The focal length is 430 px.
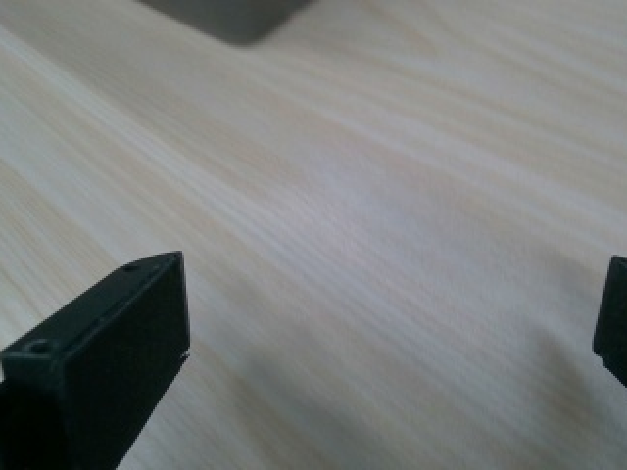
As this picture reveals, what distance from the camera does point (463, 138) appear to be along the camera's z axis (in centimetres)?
13.9

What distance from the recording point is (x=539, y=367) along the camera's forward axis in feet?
0.33

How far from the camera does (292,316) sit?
117 millimetres

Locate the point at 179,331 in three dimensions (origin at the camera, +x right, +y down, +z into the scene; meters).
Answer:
(-0.027, 0.019, 0.087)

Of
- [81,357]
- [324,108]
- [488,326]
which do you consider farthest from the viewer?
[324,108]

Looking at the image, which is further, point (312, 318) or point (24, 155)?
point (24, 155)

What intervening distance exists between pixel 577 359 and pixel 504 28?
5.13 inches

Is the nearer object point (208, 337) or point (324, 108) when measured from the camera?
point (208, 337)

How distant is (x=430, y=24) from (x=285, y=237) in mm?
111

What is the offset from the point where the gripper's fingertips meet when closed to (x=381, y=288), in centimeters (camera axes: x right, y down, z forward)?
(0.1, 0.6, 0.6)

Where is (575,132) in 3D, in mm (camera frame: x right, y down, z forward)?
(87, -34, 135)

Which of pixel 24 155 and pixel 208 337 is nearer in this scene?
pixel 208 337

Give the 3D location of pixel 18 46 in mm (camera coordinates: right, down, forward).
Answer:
(-128, -82, 195)

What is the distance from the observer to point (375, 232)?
0.13m

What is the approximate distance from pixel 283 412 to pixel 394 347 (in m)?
0.03

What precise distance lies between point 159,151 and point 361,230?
0.256 feet

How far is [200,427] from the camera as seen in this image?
0.11 meters

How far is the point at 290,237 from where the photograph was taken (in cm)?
13.0

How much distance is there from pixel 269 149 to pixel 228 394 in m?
0.08

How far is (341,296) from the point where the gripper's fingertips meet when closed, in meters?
0.01

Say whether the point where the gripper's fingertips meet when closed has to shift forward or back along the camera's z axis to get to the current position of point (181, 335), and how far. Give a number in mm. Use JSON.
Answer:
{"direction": "back", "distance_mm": 23}

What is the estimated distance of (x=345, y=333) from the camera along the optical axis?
0.370 feet

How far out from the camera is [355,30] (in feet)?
0.57

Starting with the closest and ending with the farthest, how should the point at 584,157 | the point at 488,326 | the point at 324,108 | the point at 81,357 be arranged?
the point at 81,357, the point at 488,326, the point at 584,157, the point at 324,108

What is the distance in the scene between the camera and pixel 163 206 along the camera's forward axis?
0.14 m

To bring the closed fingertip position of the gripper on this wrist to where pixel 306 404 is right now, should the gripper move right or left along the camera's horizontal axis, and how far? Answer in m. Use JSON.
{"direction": "left", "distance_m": 0.020}

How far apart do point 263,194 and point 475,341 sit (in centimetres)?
7.7
